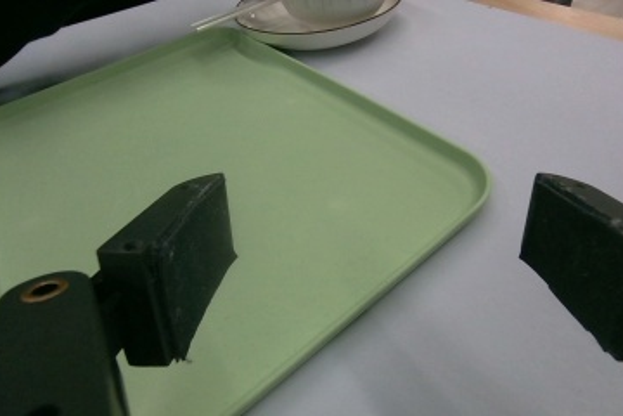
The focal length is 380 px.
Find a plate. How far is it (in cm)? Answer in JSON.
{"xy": [326, 35], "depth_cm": 34.9}
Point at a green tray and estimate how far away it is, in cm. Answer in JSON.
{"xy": [353, 189], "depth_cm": 23.8}
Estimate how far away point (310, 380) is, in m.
0.162
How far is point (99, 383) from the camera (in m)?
0.048
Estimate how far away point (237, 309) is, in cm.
18.8
